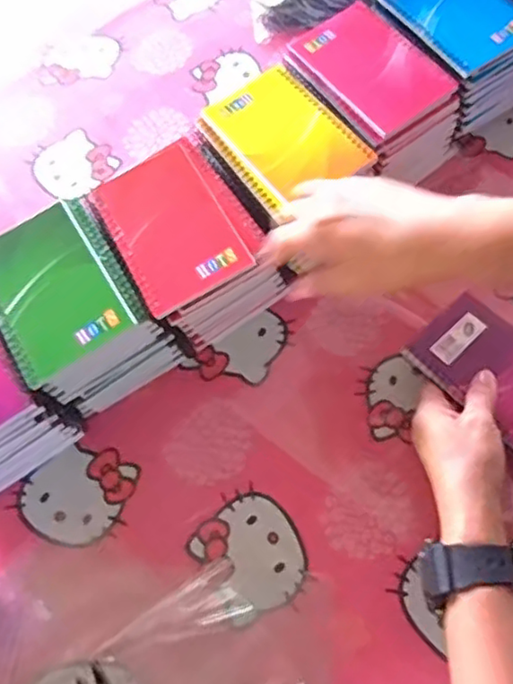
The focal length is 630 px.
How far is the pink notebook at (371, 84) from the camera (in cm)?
53.9
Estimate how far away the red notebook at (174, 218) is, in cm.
48.4
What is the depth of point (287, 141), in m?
0.508
